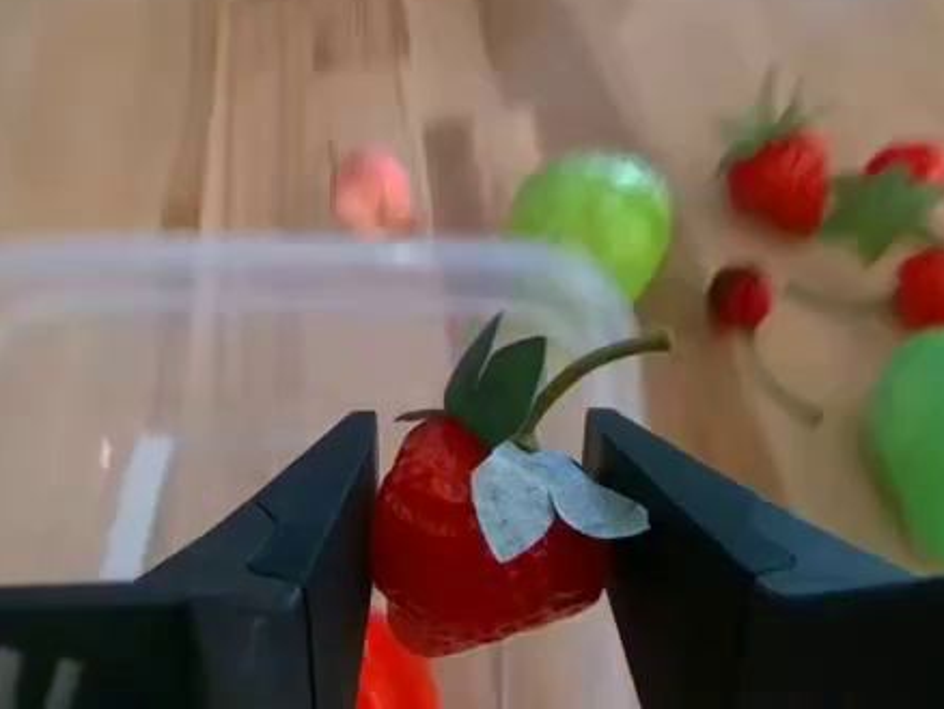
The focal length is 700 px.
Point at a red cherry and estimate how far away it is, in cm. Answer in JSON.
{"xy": [738, 292], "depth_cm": 22.4}
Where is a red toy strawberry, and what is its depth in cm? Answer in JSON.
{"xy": [475, 582], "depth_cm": 8.5}
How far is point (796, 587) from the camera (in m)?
0.06
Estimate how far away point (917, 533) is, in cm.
18.4
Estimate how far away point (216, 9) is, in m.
0.34
